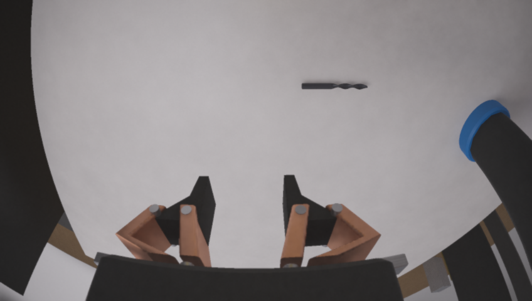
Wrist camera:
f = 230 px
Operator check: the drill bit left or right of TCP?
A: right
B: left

A

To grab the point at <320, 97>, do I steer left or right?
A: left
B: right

B

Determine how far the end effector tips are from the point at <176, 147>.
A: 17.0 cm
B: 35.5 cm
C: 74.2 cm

A

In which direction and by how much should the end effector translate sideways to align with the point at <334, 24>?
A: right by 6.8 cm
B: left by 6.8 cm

A

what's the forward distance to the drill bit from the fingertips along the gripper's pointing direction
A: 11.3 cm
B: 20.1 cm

A

